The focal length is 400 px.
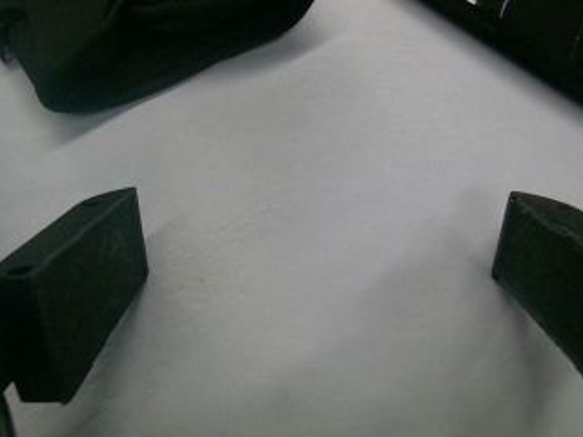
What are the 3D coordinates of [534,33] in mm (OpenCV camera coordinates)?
(78, -59, 125)

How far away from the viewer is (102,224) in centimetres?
7.5

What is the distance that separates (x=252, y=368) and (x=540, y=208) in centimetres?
6.9

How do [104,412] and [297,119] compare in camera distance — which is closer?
[104,412]

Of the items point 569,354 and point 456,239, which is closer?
point 569,354

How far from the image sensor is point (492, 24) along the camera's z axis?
0.432 feet

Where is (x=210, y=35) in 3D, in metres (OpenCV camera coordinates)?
(-0.026, -0.058, 0.125)

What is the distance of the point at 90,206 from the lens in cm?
7.9

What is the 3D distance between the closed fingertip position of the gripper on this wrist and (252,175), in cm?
2.6

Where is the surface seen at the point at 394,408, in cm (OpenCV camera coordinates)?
(2.3, 4.2, 8.8)

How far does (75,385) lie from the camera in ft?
0.22

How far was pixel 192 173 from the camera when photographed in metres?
0.11

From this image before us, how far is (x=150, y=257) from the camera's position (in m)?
0.10

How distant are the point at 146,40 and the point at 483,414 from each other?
0.14 meters

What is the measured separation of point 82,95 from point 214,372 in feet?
0.29

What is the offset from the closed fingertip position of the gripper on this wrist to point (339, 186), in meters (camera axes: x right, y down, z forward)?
(0.003, -0.011, 0.000)

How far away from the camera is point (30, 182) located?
0.11m

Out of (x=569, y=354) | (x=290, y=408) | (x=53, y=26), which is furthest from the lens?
(x=53, y=26)

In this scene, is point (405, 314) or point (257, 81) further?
point (257, 81)

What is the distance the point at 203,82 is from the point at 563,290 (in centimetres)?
11.0

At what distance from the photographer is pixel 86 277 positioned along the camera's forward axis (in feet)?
0.23

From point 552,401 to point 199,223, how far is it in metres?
0.10

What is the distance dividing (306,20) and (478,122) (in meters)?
0.07

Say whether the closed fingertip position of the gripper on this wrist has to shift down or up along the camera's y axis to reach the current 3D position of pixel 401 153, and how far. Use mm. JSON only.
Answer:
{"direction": "up", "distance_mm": 21}

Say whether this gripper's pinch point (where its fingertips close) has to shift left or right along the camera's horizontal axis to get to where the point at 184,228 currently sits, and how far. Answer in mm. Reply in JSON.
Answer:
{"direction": "left", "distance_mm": 39}

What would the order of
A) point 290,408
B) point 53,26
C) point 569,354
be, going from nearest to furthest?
point 569,354
point 290,408
point 53,26

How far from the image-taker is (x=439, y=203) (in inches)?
4.32
